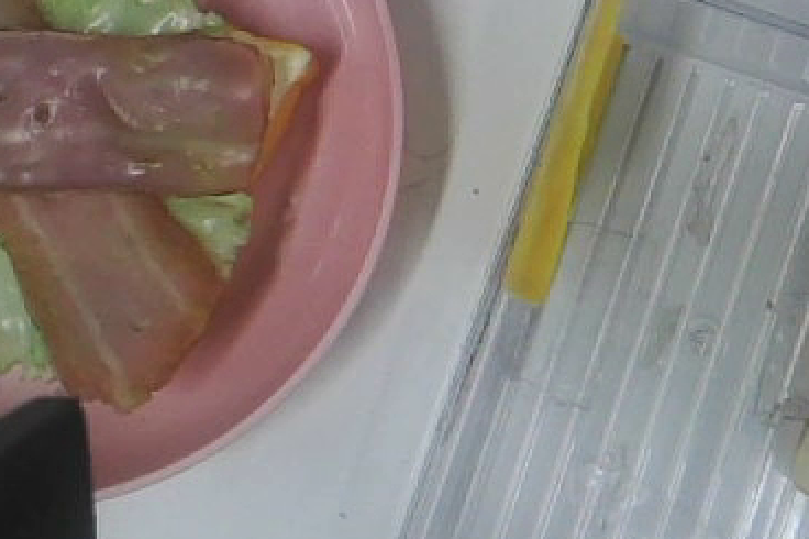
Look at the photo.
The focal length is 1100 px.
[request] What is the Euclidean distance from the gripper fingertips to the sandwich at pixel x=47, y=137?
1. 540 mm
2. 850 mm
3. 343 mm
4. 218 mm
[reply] 4
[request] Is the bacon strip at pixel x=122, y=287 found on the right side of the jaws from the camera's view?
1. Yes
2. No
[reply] 2
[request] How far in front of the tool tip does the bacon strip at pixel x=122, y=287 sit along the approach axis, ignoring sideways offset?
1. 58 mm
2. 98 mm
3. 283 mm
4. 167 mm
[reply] 4
